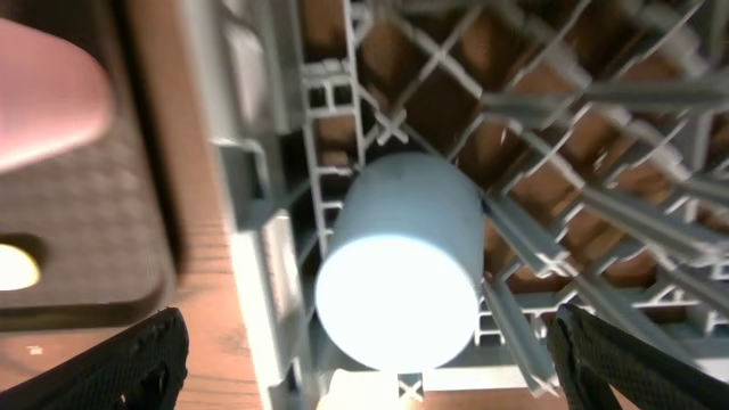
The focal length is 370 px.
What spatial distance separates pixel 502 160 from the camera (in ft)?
0.681

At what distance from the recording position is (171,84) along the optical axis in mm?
213

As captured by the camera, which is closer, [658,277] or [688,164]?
[688,164]

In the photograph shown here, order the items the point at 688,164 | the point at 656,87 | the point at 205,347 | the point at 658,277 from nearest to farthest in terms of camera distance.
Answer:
the point at 656,87 → the point at 688,164 → the point at 658,277 → the point at 205,347

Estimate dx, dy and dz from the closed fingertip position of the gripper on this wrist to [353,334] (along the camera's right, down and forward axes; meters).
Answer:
(-0.002, 0.012, 0.037)

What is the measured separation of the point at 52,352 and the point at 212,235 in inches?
6.57

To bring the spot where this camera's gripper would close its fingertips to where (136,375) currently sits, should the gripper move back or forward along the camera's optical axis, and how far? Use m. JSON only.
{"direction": "back", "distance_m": 0.019}

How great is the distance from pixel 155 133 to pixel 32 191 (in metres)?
0.096

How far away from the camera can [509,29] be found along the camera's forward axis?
0.188 metres

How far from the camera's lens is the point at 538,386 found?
14.6 cm

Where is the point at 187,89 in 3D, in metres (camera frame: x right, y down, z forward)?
(-0.101, -0.066, 0.213)

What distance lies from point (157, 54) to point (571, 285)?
27.6 cm

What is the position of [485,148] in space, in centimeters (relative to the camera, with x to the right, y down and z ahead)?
(6.9, -3.0, 20.6)

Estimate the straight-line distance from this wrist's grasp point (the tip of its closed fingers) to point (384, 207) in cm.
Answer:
5.6

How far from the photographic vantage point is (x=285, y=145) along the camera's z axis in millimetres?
176

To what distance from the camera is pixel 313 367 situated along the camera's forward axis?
181mm

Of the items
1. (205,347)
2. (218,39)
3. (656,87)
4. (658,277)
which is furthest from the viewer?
(205,347)

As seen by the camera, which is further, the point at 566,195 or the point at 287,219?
the point at 566,195

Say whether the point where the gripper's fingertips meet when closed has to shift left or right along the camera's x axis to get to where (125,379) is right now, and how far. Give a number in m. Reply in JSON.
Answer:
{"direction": "left", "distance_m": 0.047}

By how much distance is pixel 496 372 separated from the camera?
0.220 metres

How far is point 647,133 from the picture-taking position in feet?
0.610

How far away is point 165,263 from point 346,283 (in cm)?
16.3

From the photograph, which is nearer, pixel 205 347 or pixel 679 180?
pixel 679 180

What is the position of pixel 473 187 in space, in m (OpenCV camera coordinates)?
(0.059, -0.008, 0.193)

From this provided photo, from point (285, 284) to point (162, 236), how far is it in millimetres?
121

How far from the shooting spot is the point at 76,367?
64 millimetres

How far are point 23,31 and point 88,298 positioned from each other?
17.5 cm
